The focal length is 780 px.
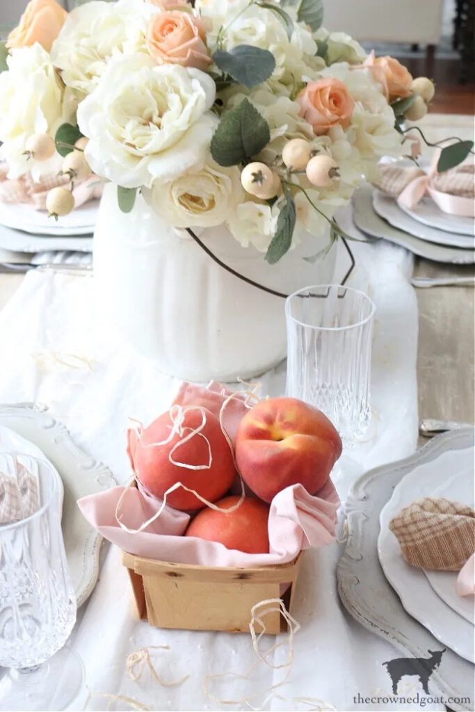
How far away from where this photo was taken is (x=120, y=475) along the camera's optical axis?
0.79 metres

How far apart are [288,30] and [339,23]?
3.16m

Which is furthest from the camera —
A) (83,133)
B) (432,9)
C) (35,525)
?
(432,9)

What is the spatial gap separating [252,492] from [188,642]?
0.13 metres

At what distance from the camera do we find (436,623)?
604 millimetres

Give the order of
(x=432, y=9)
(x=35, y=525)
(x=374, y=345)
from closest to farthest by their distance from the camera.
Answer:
(x=35, y=525) < (x=374, y=345) < (x=432, y=9)

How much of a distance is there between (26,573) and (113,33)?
51 cm

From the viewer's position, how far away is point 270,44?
0.75m

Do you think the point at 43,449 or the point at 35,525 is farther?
the point at 43,449

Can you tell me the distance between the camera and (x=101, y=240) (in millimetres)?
892

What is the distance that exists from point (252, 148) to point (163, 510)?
34 cm

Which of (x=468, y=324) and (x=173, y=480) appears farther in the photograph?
(x=468, y=324)

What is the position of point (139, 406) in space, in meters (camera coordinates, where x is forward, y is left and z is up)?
(0.91, 0.11, -0.06)

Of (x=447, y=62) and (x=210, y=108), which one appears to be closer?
(x=210, y=108)

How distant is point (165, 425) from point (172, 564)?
4.5 inches

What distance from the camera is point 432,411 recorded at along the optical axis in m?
0.90

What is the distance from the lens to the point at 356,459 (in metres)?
0.82

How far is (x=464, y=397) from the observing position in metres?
0.92

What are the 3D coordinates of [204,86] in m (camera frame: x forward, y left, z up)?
(0.72, 0.03, 0.25)

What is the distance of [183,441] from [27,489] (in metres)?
0.13

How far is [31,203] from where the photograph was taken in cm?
128

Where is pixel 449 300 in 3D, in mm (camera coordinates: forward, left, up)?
(1139, -308, 81)

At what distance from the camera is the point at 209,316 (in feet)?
2.88
